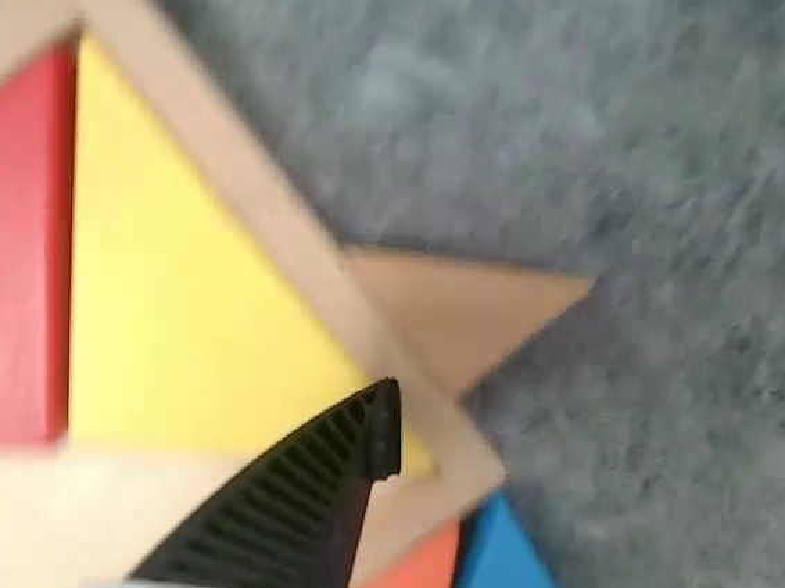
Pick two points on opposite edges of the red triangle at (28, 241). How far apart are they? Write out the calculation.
Actual size: about 6.8 cm
Edges: (22, 443), (34, 62)
Apparent size = sqrt((34 - 22)^2 + (443 - 62)^2) = 381 px
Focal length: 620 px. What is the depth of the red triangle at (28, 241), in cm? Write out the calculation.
Distance from the camera = focal length * actual size / apparent size = 620 * 6.8 / 381 = 11.1 cm
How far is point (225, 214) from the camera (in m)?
0.11
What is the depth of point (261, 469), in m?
0.10
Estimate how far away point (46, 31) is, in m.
0.10
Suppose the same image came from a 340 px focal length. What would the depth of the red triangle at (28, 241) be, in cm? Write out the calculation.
Distance from the camera = focal length * actual size / apparent size = 340 * 6.8 / 381 = 6.1 cm
